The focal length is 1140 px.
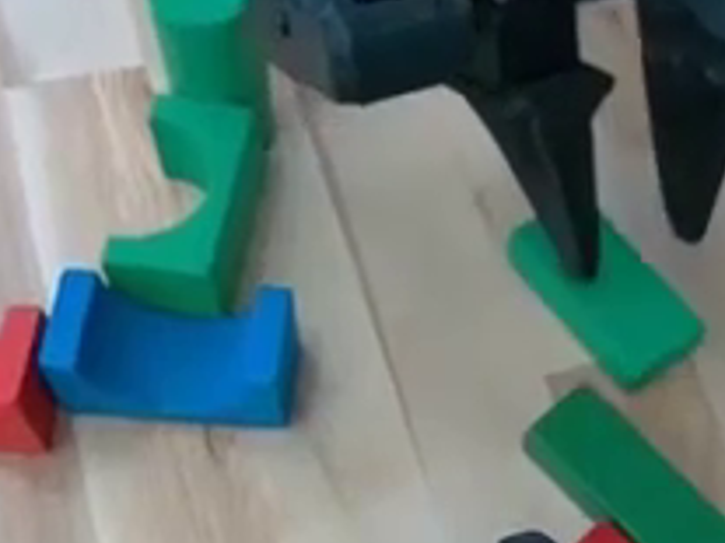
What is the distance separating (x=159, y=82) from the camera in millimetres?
399

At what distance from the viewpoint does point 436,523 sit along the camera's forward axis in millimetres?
312

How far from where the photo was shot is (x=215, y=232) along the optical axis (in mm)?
332

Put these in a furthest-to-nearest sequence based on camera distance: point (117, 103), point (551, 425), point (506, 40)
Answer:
1. point (117, 103)
2. point (551, 425)
3. point (506, 40)

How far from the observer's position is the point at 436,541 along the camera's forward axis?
31.0cm

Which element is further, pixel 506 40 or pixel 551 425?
pixel 551 425

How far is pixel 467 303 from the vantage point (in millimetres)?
351

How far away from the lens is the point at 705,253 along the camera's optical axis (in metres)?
0.359

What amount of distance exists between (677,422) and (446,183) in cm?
10.9

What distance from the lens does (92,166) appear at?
1.247 feet

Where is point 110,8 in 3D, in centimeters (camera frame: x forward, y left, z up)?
(41.6, 8.1, 8.6)

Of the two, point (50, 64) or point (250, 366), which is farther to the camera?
point (50, 64)

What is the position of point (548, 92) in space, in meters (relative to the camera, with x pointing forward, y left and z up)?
(0.277, -0.045, 0.043)

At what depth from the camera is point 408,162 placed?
1.247ft

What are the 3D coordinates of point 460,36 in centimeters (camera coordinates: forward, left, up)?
(25.1, -2.2, 5.0)

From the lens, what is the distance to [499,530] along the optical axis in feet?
1.020

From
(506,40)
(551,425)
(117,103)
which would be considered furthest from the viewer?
(117,103)

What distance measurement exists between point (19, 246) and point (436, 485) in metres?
0.144

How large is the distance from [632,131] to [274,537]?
18.3cm

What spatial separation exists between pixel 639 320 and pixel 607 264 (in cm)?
2.0

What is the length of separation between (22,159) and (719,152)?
0.699 ft

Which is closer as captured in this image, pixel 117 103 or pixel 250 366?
pixel 250 366

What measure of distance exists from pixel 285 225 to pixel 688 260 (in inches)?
5.02
